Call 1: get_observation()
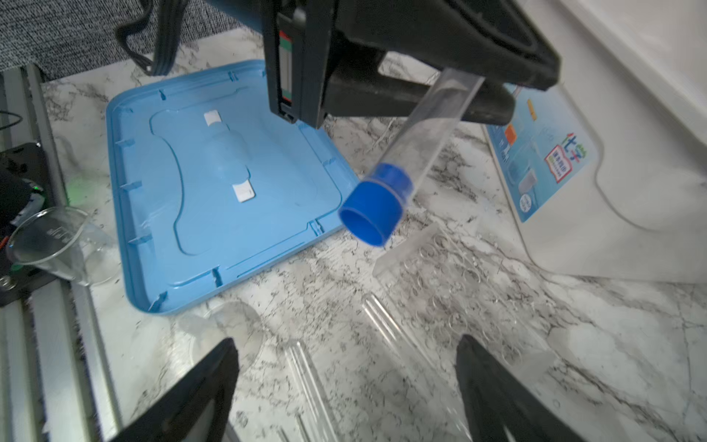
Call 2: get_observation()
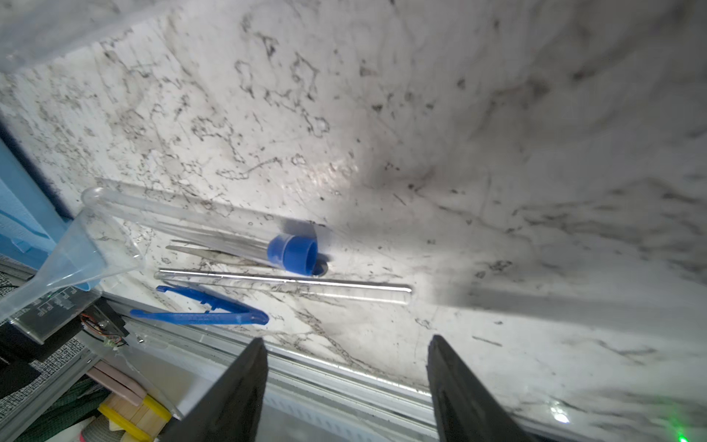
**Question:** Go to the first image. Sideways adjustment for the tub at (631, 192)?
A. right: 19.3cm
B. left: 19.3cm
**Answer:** A.

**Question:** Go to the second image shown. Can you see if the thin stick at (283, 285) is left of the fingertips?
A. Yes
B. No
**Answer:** A.

